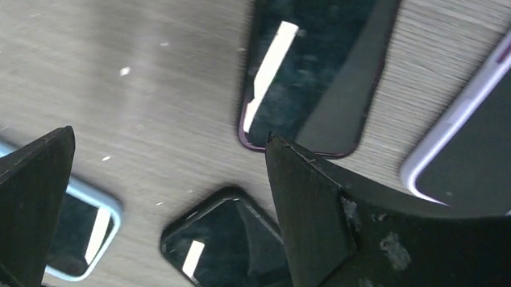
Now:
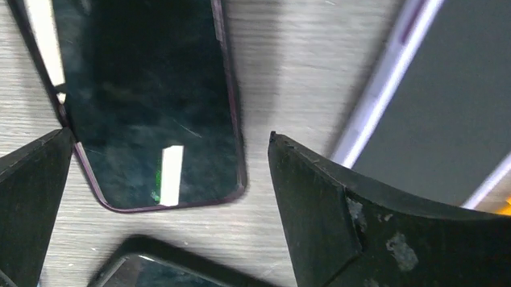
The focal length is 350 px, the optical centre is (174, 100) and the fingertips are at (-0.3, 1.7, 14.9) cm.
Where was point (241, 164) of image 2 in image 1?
[359, 128]
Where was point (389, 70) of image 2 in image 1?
[485, 81]
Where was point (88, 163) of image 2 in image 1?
[249, 95]
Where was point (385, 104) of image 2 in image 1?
[476, 106]
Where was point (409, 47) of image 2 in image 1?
[504, 66]
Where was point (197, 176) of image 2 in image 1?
[326, 127]
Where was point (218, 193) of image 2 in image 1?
[336, 146]
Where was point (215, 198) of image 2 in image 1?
[333, 150]
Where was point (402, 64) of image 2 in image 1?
[495, 79]
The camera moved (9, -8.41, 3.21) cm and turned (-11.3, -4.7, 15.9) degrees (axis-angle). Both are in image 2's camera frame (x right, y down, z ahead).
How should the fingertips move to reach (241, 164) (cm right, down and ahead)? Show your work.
Same point in image 1: (359, 128)
Lens distortion: small
Corrected for the turn = (359, 128) rotated by (11.3, 4.7, -15.9) degrees = (392, -1)
Disparity in y = -1 − 164 = -165 px
Pixels from centre = -1 − 100 = -101 px
Depth = (focal length × move down − pixels from centre × move ahead) ÷ disparity = (350 × (-8.41) − (-101) × 3.21) ÷ (-165) = (-2943.5 − (-324.21)) ÷ (-165) = -2619.29 ÷ (-165) = 15.9 cm
Right of the camera = (x − centre x) × depth ÷ focal length = (241 − 174) × 15.9 ÷ 350 = 3.0 cm
Down from the camera = (y − centre y) × depth ÷ focal length = (164 − 100) × 15.9 ÷ 350 = 2.9 cm
Offset = (right, down, depth) − fingertips = (3.0, 2.9, 15.9) − (-0.3, 1.7, 14.9) = (3.3, 1.2, 1.0) cm
Between the fingers? maybe
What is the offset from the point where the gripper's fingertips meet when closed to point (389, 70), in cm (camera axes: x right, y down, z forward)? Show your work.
Same point in image 1: (485, 81)
Lens distortion: small
Corrected for the turn = (485, 81) rotated by (11.3, 4.7, -15.9) degrees = (531, -97)
Disparity in y = -97 − 70 = -167 px
Pixels from centre = -97 − 100 = -197 px
Depth = (focal length × move down − pixels from centre × move ahead) ÷ disparity = (350 × (-8.41) − (-197) × 3.21) ÷ (-167) = (-2943.5 − (-632.37)) ÷ (-167) = -2311.13 ÷ (-167) = 13.8 cm
Right of the camera = (x − centre x) × depth ÷ focal length = (389 − 174) × 13.8 ÷ 350 = 8.5 cm
Down from the camera = (y − centre y) × depth ÷ focal length = (70 − 100) × 13.8 ÷ 350 = -1.2 cm
Offset = (right, down, depth) − fingertips = (8.5, -1.2, 13.8) − (-0.3, 1.7, 14.9) = (8.8, -2.9, -1.1) cm
Between the fingers? no
